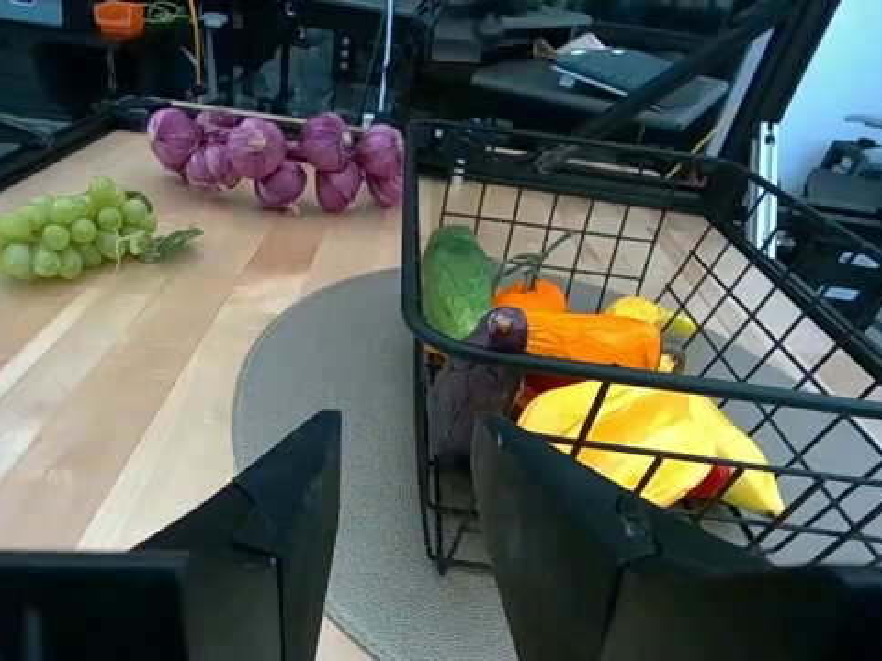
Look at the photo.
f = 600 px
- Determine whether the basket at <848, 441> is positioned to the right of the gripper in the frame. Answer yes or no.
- yes
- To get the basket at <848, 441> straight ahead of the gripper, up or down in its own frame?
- down
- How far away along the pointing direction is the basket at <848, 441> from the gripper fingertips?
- 21.1 cm
